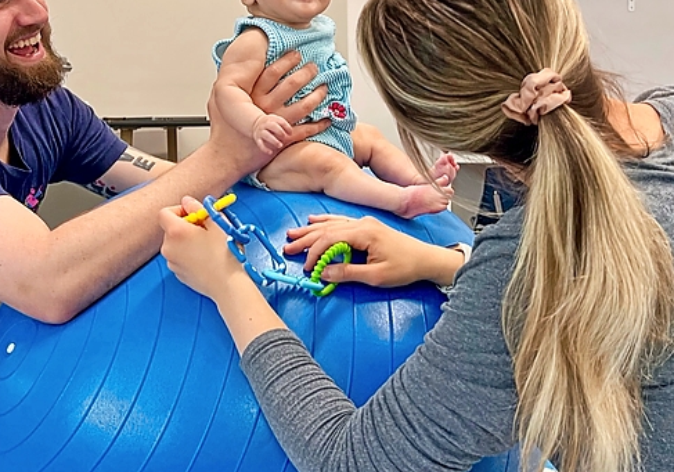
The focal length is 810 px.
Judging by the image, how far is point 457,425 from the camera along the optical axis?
0.79m

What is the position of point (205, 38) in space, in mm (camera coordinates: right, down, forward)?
(-665, -1002, 4030)

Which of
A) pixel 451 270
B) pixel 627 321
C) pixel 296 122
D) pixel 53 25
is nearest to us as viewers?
pixel 627 321

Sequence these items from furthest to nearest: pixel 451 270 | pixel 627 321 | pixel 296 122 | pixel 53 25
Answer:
pixel 53 25
pixel 296 122
pixel 451 270
pixel 627 321

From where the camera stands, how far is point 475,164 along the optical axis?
3525 mm

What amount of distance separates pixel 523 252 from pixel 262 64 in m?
0.72

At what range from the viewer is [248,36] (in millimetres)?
1351

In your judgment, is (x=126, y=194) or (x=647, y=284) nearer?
(x=647, y=284)

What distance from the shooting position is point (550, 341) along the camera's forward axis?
739 millimetres

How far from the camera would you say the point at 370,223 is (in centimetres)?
105

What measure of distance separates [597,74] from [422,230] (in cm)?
42

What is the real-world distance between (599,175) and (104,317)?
25.6 inches

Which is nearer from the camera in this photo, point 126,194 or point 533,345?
point 533,345

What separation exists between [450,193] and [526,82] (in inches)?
20.8

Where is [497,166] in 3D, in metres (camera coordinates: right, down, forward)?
(0.21, -0.09, 1.03)

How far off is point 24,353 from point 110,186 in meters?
0.74

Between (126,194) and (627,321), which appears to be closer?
(627,321)

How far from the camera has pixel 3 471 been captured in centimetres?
107

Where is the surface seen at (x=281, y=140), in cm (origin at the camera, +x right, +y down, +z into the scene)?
(-8, -14, 121)

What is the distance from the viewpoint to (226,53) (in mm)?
1363

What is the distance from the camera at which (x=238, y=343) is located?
3.07 ft

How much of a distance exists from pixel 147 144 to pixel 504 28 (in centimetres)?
329

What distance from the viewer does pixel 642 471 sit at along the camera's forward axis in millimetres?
823
